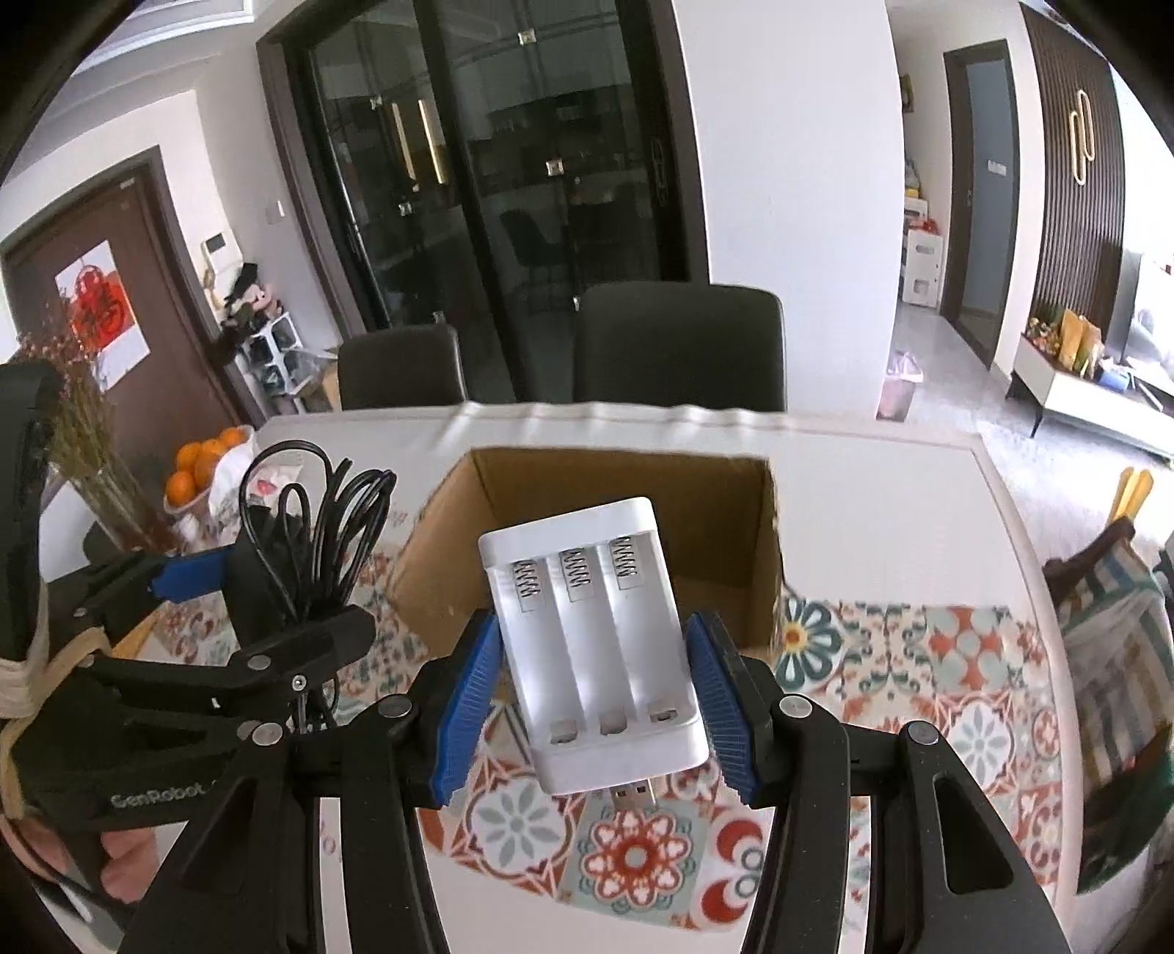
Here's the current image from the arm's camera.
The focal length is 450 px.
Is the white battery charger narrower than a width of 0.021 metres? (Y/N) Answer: N.
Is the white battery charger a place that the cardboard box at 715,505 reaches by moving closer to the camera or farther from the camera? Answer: Closer.
